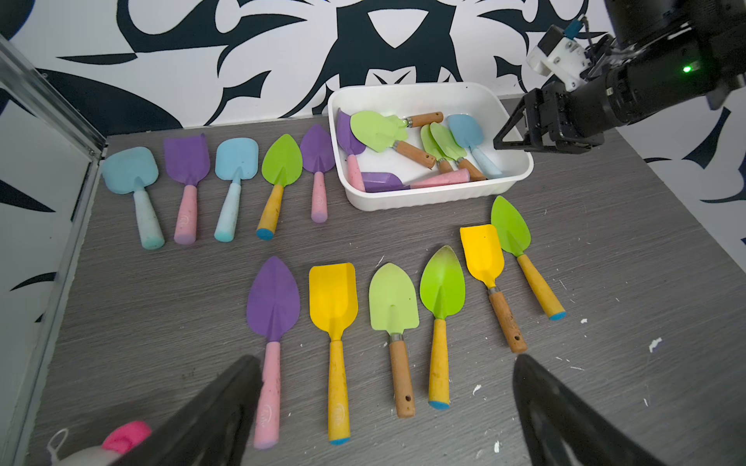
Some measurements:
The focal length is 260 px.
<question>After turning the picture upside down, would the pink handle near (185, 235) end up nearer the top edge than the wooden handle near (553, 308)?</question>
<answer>No</answer>
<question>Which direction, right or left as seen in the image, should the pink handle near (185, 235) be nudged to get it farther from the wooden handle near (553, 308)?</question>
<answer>Left</answer>
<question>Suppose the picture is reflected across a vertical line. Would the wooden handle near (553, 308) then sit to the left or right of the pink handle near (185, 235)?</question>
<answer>Left</answer>
